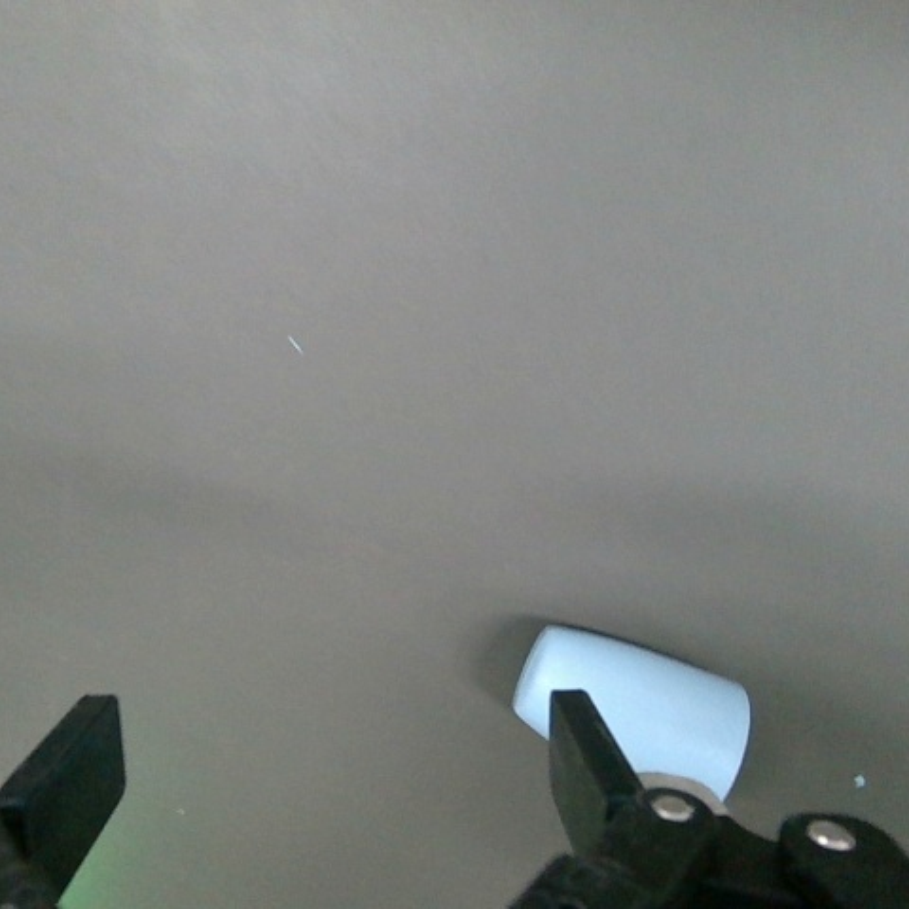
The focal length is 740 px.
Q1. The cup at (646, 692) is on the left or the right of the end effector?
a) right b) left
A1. a)

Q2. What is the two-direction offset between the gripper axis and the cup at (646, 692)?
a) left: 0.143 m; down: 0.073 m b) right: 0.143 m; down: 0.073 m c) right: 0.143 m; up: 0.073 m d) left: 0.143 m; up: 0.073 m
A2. b)

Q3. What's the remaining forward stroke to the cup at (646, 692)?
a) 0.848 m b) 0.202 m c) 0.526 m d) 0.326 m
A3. b)

